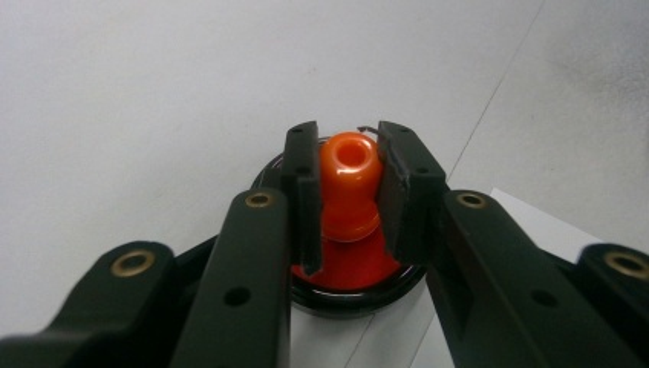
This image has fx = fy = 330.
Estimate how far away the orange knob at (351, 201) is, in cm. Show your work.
Physical span ≈ 3.3 cm
Edge pixels: (351, 132), (351, 241)
Span in pixels = 241 − 132 = 109 px
Depth = focal length × physical span / span in pixels = 330 × 3.3 / 109 = 10.0 cm
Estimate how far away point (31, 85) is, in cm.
16.5
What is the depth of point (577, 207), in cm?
13.4
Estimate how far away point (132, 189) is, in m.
0.134
